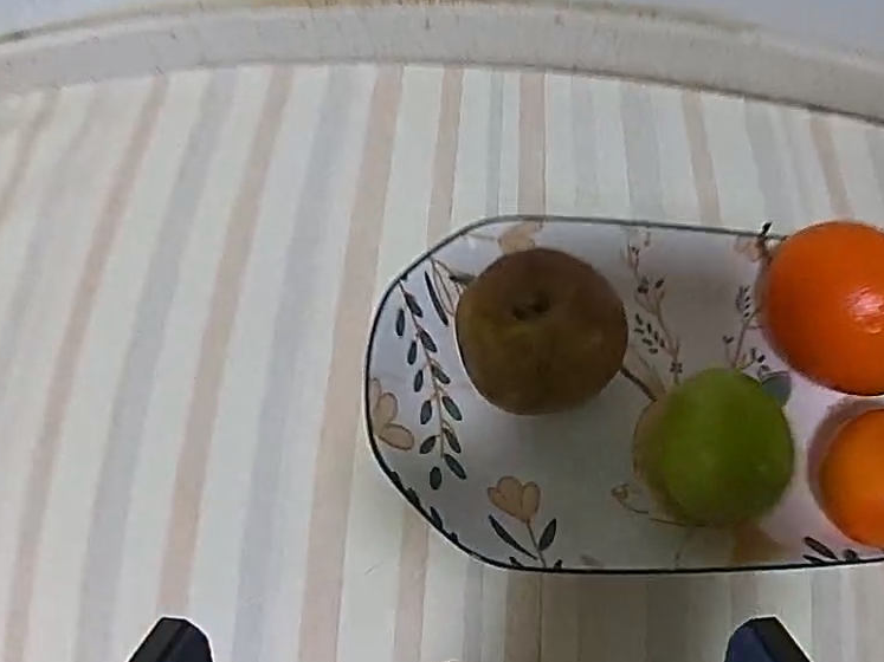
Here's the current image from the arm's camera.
Which direction would be a mistaken instruction for sliding from the brownish fruit near <541, 328> over to the orange near <850, 306> in this image, left or right?
Left
Would choosing the orange near <850, 306> be an error if the request was for whichever of the orange near <850, 306> and the brownish fruit near <541, 328> is further right in the image?
No
